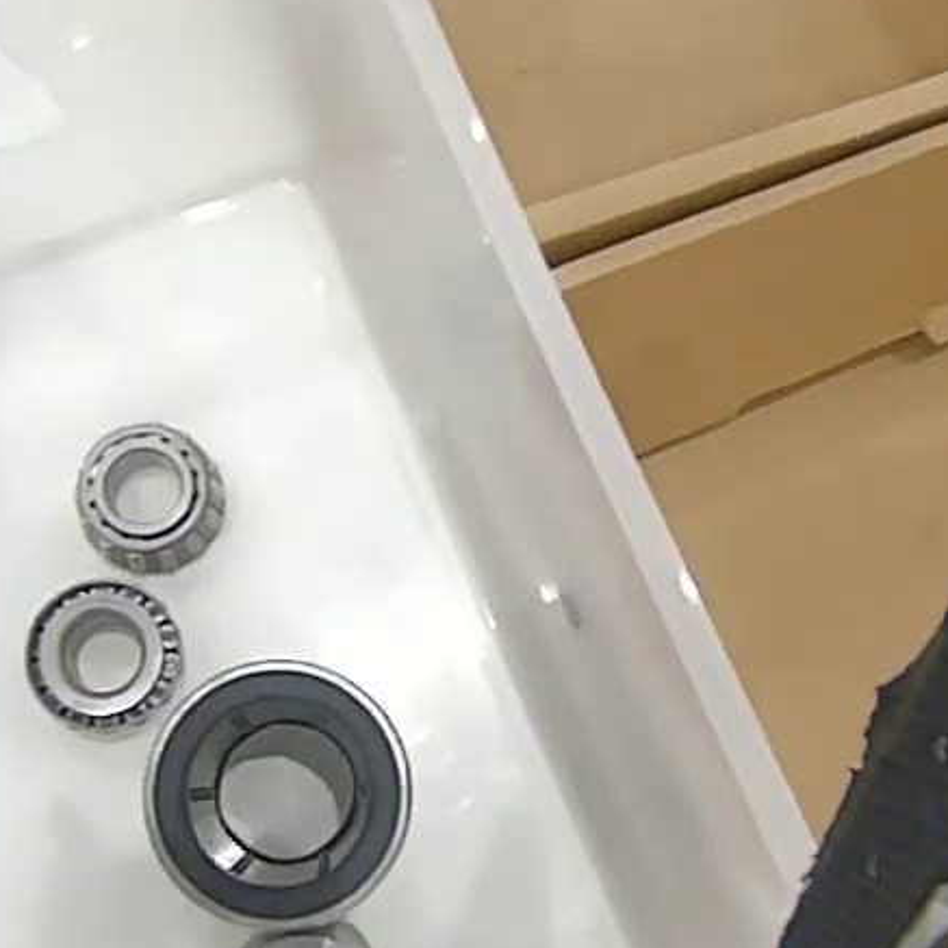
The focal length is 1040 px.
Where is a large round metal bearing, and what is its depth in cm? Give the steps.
Location: (274, 786)
Edge pixels: (146, 795), (408, 795)
Apparent span = 408 − 146 = 262 px
Real span ≈ 5.0 cm
Distance from the camera = focal length × real span ÷ apparent span = 1040 × 5.0 ÷ 262 = 19.8 cm
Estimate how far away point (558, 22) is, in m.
0.302
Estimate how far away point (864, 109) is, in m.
0.230
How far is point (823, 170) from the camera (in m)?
0.228
